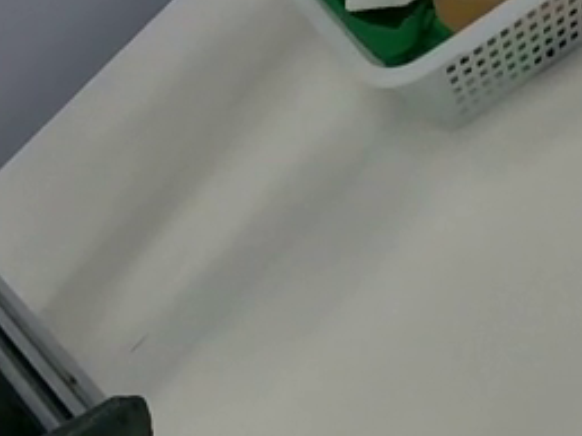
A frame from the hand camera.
depth to pixel (558, 48) (m): 0.610
pixel (292, 274) distance to camera (m): 0.626
depth reading for pixel (298, 269) (m): 0.627
pixel (319, 152) camera range (m): 0.681
pixel (213, 267) camera depth (m): 0.663
sensor-to-pixel (100, 339) distance (m): 0.675
